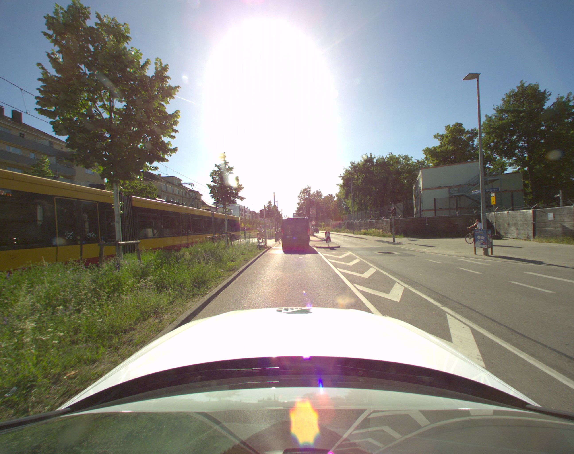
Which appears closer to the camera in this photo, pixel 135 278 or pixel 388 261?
pixel 135 278

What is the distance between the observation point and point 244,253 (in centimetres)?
1158

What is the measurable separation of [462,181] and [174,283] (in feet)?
109

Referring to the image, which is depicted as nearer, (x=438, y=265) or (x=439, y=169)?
(x=438, y=265)

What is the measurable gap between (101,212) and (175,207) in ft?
18.6

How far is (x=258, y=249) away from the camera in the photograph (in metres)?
14.3

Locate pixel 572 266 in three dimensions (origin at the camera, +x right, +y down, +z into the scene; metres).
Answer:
(9.79, 1.40, 7.48)

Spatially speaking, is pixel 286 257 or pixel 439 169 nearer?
pixel 286 257

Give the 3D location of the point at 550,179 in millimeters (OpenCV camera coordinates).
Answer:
(41621, -7250, 34445)

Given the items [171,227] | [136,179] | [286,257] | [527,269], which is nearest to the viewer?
[136,179]

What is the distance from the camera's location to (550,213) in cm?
1359

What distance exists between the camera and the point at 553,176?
3475cm

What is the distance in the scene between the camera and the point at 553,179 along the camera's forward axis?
33.9 m

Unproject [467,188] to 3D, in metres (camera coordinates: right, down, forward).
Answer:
(21.79, -4.50, 26.58)

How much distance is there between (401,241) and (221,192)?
15.2 meters

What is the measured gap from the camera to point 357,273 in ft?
22.2

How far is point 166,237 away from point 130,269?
31.1ft

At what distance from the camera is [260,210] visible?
63.0 feet

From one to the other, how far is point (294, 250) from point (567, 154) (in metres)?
36.5

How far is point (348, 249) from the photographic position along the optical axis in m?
13.6

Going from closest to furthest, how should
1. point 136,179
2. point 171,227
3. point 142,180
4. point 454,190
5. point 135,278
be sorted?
1. point 135,278
2. point 136,179
3. point 142,180
4. point 171,227
5. point 454,190

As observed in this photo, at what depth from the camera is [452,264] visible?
8.25 metres

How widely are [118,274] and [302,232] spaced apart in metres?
11.1
